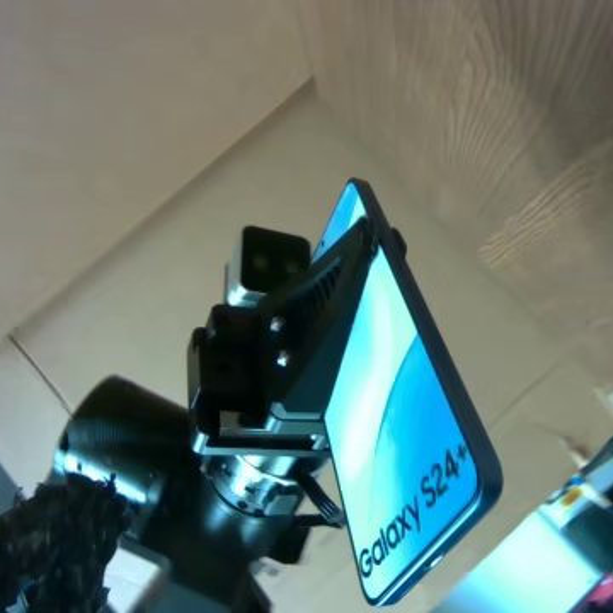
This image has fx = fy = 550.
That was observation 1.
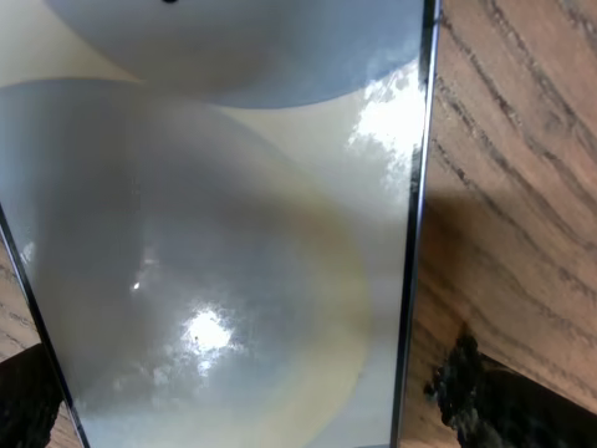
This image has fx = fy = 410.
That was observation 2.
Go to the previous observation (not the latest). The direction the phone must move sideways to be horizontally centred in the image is left.
